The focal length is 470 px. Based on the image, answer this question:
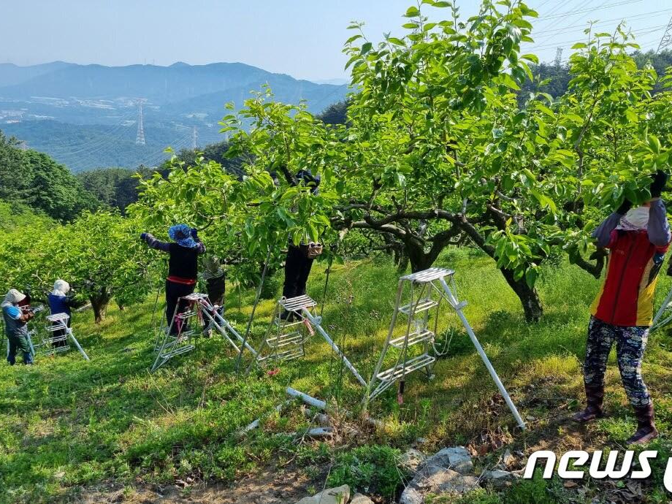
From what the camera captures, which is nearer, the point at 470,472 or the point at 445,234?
the point at 470,472

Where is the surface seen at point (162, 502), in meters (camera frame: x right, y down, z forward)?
(-1.65, 2.39, 4.48)

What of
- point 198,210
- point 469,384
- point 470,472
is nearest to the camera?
point 470,472

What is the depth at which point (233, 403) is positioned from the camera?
6136 mm

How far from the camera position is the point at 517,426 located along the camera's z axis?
465 centimetres

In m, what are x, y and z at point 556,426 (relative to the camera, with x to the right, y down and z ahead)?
(2.09, 1.65, 4.54)

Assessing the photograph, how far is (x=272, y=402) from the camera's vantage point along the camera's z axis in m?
6.09

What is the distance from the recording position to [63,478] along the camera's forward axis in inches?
198

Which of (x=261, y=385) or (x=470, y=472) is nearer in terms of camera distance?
(x=470, y=472)

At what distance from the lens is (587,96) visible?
244 inches

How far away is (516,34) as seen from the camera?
4.03 meters

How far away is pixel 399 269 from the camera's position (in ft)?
46.1

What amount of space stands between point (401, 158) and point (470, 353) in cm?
307

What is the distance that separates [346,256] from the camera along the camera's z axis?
509 inches

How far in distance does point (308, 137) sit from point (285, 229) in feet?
6.59

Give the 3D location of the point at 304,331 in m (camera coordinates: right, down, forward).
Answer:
(-0.56, 1.43, 8.49)

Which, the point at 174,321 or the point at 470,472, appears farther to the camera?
the point at 174,321

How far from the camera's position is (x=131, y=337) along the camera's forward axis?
13.1 metres

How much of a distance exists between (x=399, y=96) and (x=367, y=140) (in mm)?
877

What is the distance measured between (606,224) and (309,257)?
4.61 meters

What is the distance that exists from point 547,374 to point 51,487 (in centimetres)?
556

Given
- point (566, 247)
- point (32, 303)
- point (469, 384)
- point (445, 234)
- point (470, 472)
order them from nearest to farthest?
point (470, 472) < point (566, 247) < point (469, 384) < point (445, 234) < point (32, 303)

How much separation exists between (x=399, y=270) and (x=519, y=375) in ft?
26.9
